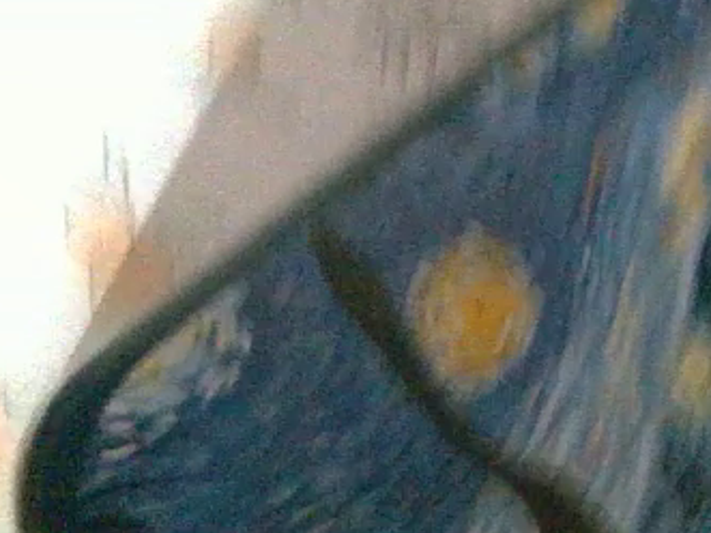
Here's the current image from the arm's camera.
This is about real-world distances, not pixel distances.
**Question:** I'm wondering how far the spot at pixel (x=265, y=33) is from the spot at pixel (x=39, y=67).
**Answer:** 3.7 centimetres

**Question:** How much distance separates the camera from the spot at pixel (x=284, y=56)?
**Answer:** 15.5 centimetres

**Question:** Given 5.9 centimetres, is the spot at pixel (x=202, y=274) nearer the camera than that?
**Answer:** no

**Question:** How far is the spot at pixel (x=39, y=67) from me, looking through this camera?
**Answer:** 13.9 centimetres

**Question:** How far away from the viewer does the spot at pixel (x=265, y=33) sit?
**Answer:** 15.4 centimetres

